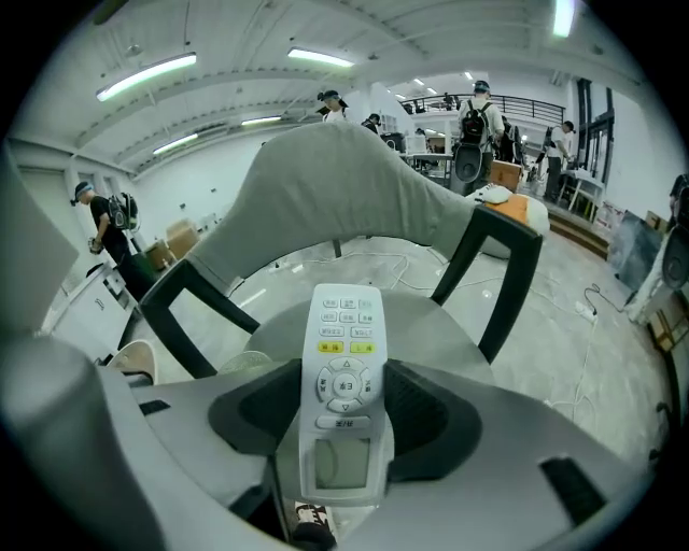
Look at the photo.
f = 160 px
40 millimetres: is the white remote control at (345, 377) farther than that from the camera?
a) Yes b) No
a)
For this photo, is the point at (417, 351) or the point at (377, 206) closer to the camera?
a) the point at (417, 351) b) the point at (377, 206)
a)
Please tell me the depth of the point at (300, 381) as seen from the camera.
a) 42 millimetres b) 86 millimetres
b)
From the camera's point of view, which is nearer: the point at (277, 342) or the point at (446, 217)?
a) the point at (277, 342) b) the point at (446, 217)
b)
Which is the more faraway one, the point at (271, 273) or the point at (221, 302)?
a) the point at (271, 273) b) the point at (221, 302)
a)
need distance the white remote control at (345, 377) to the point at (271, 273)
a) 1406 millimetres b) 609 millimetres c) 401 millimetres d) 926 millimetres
a)
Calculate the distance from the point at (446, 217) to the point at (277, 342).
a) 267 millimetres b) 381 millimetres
b)
